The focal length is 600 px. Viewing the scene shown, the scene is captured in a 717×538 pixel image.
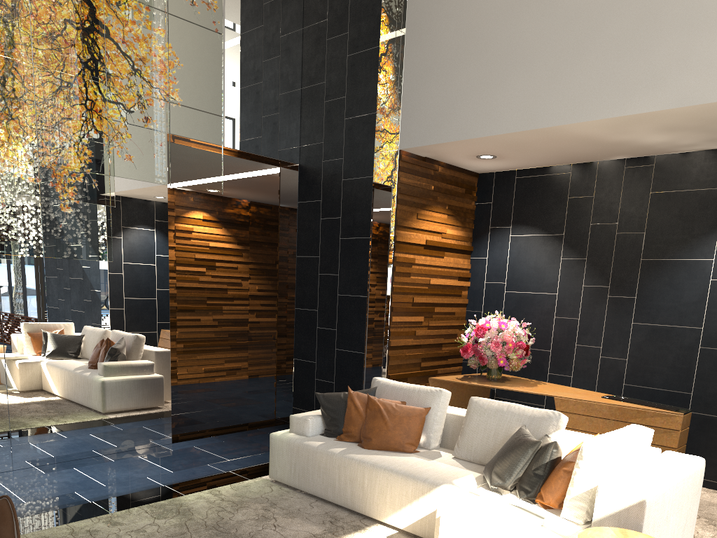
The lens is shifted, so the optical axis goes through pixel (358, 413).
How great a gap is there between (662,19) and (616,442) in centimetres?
289

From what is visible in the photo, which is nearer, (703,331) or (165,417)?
(703,331)

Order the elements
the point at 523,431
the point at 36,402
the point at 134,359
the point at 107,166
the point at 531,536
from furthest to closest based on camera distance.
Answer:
the point at 134,359
the point at 36,402
the point at 107,166
the point at 523,431
the point at 531,536

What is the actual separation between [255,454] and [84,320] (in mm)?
1858

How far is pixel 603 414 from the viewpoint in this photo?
4934 mm

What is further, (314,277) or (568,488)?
(314,277)

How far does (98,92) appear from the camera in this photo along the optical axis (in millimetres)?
3939

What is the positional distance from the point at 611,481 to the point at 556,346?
327 centimetres

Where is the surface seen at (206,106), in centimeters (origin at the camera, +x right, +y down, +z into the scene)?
(-113, -229, 451)

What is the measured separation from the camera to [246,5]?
220 inches

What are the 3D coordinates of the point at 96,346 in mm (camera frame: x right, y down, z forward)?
(-2234, -577, 5143)

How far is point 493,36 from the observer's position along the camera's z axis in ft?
15.5

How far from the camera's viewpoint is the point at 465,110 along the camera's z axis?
4952 millimetres

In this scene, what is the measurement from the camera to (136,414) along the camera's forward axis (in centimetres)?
552

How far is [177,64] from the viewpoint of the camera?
429 centimetres

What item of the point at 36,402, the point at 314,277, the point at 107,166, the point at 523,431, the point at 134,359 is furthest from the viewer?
the point at 314,277

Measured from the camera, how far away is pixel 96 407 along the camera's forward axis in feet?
17.2

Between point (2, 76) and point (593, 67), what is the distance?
383 centimetres

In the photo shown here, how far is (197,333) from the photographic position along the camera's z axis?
916 centimetres

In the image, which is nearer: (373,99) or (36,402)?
(36,402)

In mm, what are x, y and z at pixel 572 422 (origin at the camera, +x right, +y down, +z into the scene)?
(1811, 67, 5110)

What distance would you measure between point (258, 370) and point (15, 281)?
5.60m

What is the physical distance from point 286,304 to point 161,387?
181 cm
